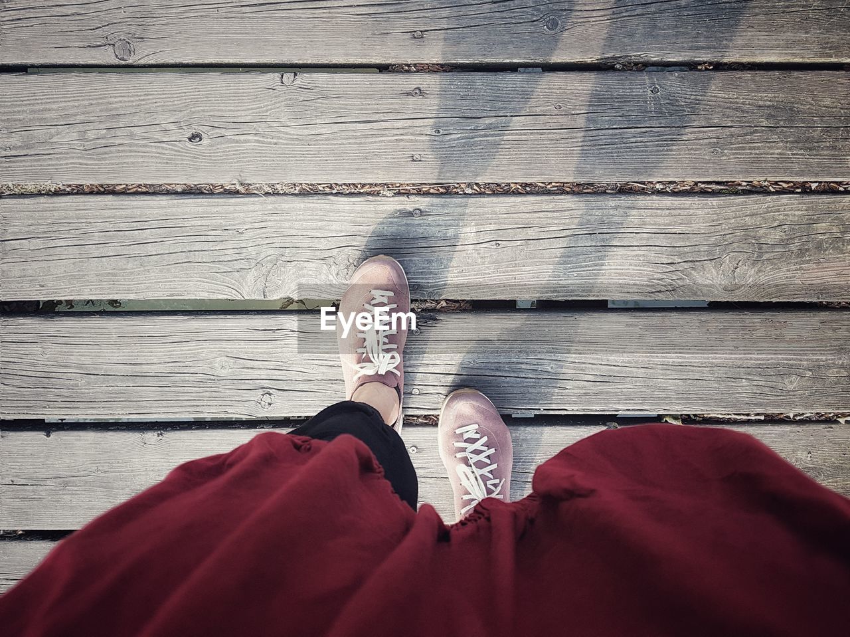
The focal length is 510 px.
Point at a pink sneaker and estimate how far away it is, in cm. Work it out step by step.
Position in the image: (372, 341)
Endpoints: (379, 256), (393, 426)
Apparent span = √((393 − 379)² + (426 − 256)²) = 171 px
Physical span ≈ 24.0 cm
Distance from the camera = focal length × physical span / apparent span = 510 × 24.0 / 171 = 71.6 cm
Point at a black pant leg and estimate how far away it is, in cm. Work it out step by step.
Position in the image: (372, 438)
Endpoints: (323, 409), (418, 482)
Apparent span = √((418 − 323)² + (482 − 409)²) = 120 px
Physical span ≈ 13.5 cm
Distance from the camera = focal length × physical span / apparent span = 510 × 13.5 / 120 = 57.4 cm
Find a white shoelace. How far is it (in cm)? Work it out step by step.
Position in the image: (475, 471)
Endpoints: (469, 424), (482, 499)
Apparent span = √((482 − 469)² + (499 − 424)²) = 76 px
Physical span ≈ 10.7 cm
Distance from the camera = focal length × physical span / apparent span = 510 × 10.7 / 76 = 71.8 cm
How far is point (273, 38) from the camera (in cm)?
70.4
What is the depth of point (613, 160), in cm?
71.4
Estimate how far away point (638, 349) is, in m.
0.740
